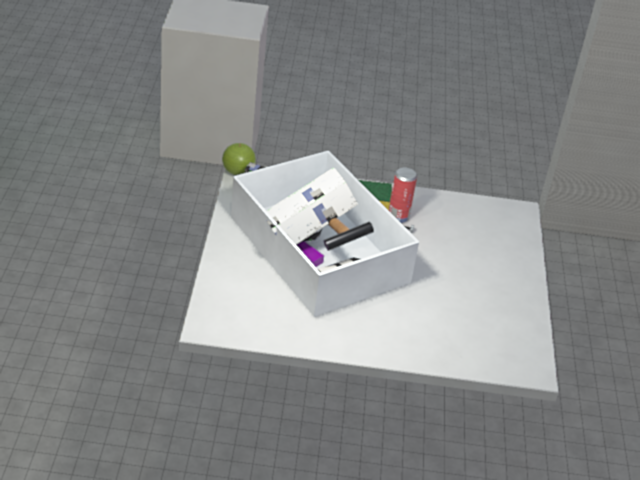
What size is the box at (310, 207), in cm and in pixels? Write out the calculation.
Actual size ≈ 17.2 cm
Opposite edges: (280, 227), (346, 185)
Size in the image = √((346 − 280)² + (227 − 185)²) = 78 px
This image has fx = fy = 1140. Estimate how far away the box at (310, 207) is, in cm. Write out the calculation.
Distance = focal length × actual size / size in the image = 1140 × 17.2 / 78 = 251.4 cm
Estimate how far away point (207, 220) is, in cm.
382.7
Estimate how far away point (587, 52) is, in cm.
354.8
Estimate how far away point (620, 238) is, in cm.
397.2
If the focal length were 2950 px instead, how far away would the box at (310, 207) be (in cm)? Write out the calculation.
Distance = focal length × actual size / size in the image = 2950 × 17.2 / 78 = 650.5 cm
